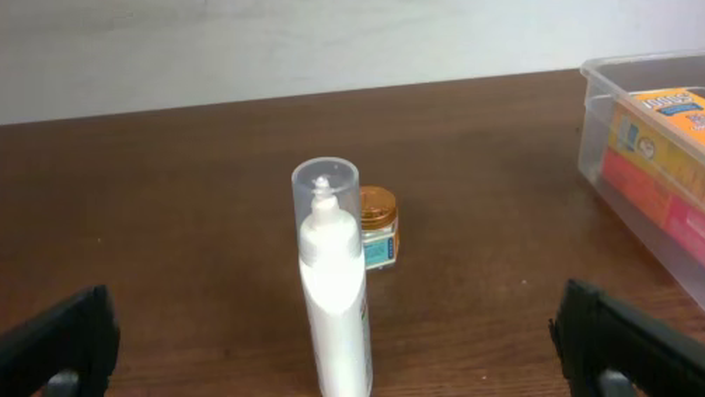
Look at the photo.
- Relative to my fingertips, how far to the side is the jar? Use m. Return JSON. Positive means right.
- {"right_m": 0.027}
- Is the orange box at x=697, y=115 positioned less than 0.2 metres from the arm's fingertips? Return JSON.
- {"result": false}
- What forward distance along the tool axis separates the fingertips from the bottle? Use m. Return JSON.
- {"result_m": 0.079}
- Is the bottle within 0.04 metres of the gripper's line of approach? Return JSON.
- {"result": false}
- After going 0.1 metres forward, am I still short of the jar? Return JSON.
- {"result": true}
